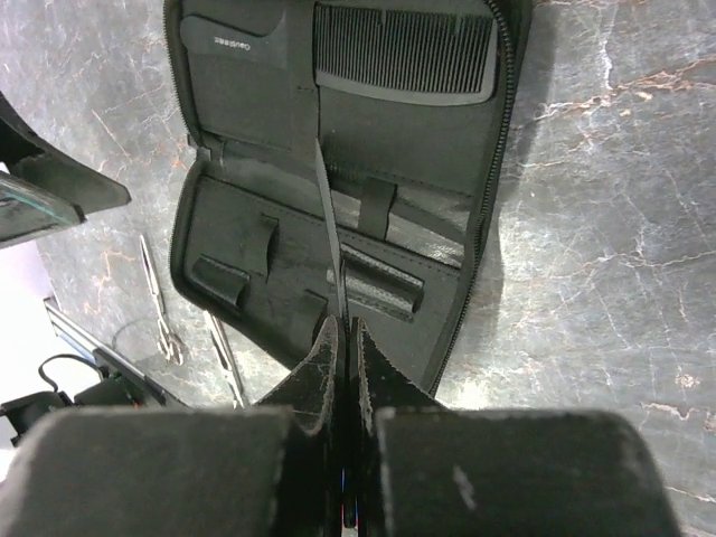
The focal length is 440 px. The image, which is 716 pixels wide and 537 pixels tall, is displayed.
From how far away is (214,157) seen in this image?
0.29 meters

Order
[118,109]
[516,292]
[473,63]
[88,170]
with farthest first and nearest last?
[118,109] > [88,170] > [516,292] > [473,63]

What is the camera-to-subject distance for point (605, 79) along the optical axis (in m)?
0.15

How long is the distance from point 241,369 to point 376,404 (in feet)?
1.14

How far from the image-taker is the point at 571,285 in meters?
0.19

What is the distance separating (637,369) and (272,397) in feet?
0.55

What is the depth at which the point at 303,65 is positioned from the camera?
22.2 centimetres

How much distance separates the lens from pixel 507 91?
0.16 metres

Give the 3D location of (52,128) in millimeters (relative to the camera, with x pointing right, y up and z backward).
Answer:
(-337, 157, -480)

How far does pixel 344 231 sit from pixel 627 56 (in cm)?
14.5

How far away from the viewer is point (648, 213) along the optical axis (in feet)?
0.52

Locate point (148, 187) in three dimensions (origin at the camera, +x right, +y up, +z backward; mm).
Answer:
(-187, 74, -391)

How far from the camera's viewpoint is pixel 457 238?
0.667 feet

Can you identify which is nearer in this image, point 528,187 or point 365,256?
point 528,187

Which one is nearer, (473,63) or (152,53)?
(473,63)

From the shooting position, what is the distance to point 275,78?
237mm

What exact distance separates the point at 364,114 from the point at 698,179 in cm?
13.6

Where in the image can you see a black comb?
[330,224]
